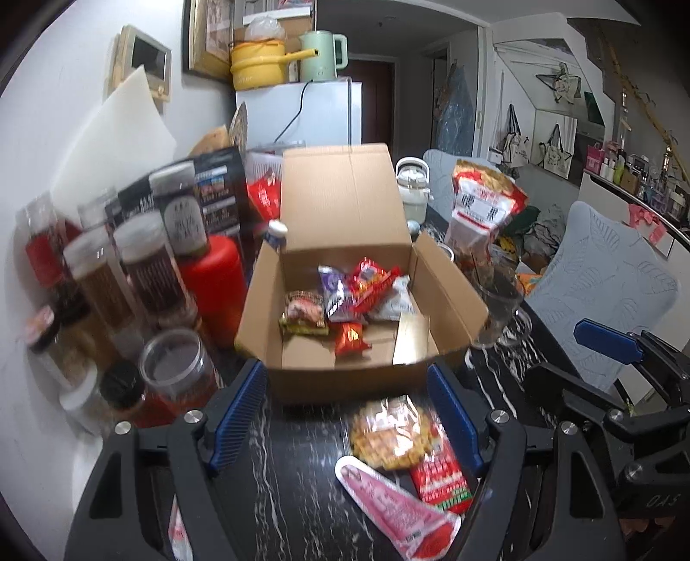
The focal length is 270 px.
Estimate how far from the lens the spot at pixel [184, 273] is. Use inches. 11.2 in
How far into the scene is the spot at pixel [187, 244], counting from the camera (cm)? 27.3 cm
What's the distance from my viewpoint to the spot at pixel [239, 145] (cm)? 64.6 cm
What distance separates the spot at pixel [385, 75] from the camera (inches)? 110.6 in
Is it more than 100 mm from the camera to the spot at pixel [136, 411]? Yep
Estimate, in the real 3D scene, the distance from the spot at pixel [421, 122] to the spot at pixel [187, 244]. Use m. 3.427 m
